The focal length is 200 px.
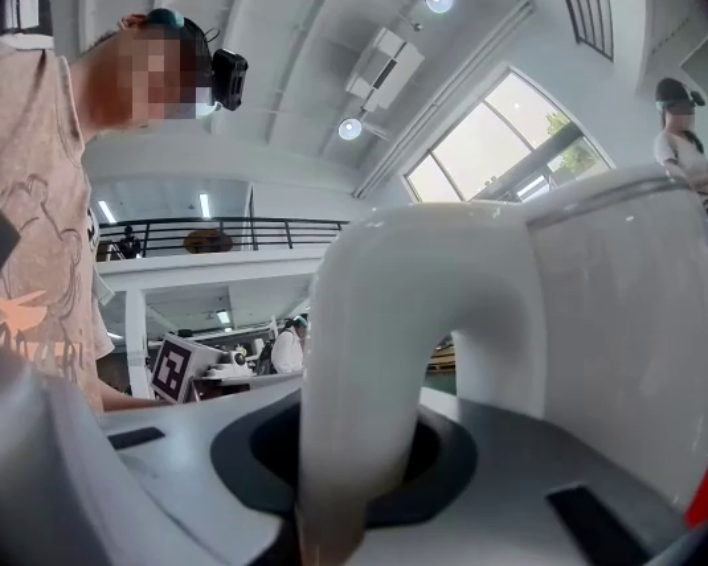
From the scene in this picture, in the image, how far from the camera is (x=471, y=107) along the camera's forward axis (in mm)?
2771

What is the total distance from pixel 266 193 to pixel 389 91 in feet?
10.370

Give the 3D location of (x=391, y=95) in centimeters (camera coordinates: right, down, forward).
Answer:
(71.2, -349.9, 281.5)

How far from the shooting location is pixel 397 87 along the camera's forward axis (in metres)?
2.672

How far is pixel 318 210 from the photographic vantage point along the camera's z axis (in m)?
4.134

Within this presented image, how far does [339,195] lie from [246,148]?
2416 mm

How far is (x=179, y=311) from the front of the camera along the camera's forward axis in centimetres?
329.7

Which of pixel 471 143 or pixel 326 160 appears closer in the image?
pixel 471 143

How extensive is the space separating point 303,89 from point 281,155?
5.134 feet

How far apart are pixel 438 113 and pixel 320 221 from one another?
3.346m

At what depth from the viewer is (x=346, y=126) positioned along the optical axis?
315.5cm

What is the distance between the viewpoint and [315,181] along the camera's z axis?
13.944ft

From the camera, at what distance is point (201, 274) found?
2449 millimetres

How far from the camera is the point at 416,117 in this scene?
3.106 metres

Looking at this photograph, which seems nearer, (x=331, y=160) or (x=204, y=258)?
(x=204, y=258)

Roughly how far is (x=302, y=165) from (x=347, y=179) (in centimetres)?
119.6

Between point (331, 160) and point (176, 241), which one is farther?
point (331, 160)

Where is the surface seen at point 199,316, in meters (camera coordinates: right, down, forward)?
(-3.232, 0.751, 3.547)

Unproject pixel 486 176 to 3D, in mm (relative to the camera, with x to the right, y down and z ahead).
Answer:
(2494, -1960, 3034)

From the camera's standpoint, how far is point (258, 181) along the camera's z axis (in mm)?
3717

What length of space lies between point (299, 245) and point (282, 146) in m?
2.585
